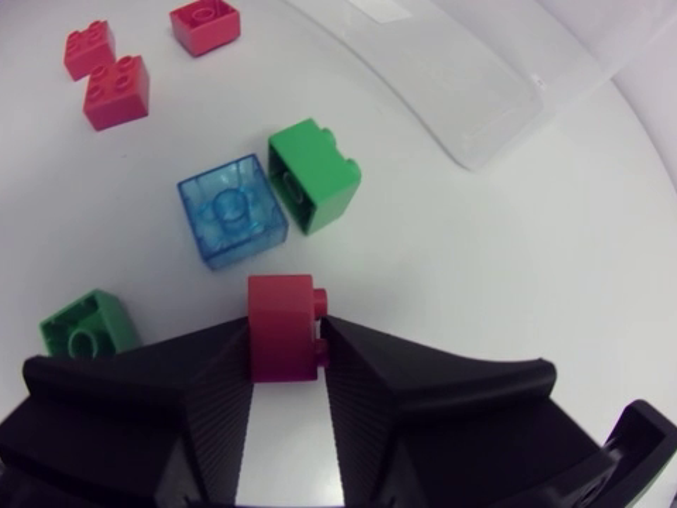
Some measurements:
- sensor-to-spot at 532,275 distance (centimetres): 15.3
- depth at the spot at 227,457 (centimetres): 6.1
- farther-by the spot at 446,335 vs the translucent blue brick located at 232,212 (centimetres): 2.7
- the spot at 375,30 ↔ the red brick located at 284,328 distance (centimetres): 20.0
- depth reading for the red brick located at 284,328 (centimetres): 9.0
